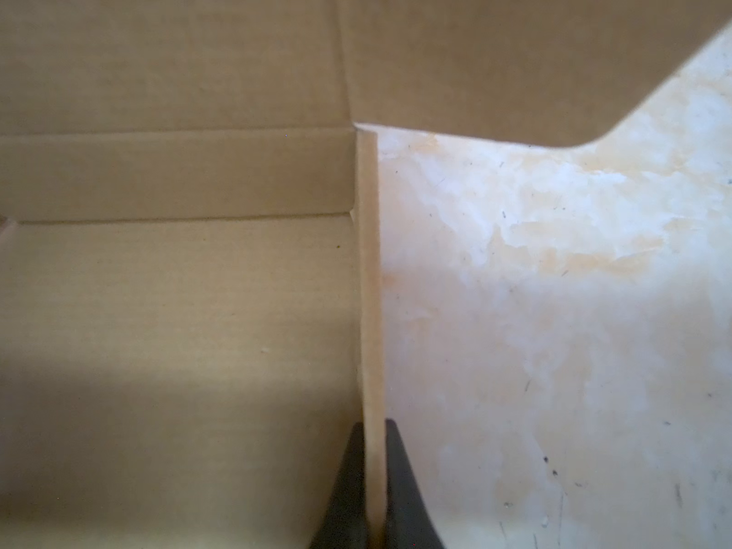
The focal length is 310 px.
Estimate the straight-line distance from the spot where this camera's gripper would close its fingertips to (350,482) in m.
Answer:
0.026

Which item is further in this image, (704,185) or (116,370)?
(704,185)

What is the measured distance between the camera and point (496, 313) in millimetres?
140

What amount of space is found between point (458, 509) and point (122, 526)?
126mm

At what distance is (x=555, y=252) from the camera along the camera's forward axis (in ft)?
0.477

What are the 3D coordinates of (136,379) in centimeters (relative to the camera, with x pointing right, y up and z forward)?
(-9.1, -3.9, 12.5)

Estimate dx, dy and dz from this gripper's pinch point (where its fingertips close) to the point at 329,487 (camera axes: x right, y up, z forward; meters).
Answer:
(-0.014, -0.026, 0.021)

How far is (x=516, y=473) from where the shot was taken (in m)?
0.126

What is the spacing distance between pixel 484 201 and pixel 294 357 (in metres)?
0.112

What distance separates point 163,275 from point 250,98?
0.299ft

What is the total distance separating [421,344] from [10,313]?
0.175 meters

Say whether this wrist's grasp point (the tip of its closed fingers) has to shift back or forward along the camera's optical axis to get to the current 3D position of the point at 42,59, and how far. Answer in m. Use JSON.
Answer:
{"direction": "back", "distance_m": 0.028}

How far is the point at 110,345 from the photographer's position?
128 millimetres

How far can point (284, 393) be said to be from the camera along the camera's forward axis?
12.3cm

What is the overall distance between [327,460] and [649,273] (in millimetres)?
163

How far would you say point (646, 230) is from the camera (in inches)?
5.76

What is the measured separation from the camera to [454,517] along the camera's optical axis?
12.4 centimetres

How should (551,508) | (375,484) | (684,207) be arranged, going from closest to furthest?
(375,484) → (551,508) → (684,207)

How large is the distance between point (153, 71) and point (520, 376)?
0.157 m

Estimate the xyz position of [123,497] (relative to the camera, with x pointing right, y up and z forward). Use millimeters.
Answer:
(-90, -77, 116)

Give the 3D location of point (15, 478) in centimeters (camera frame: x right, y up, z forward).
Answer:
(-13.2, -7.2, 12.0)

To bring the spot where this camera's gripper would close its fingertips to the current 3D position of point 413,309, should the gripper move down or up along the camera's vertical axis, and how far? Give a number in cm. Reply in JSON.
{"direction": "up", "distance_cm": 3.4}

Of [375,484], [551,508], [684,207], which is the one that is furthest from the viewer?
[684,207]

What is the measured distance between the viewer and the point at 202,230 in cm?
13.7

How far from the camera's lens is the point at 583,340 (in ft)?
0.448

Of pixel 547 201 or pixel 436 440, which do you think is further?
pixel 547 201
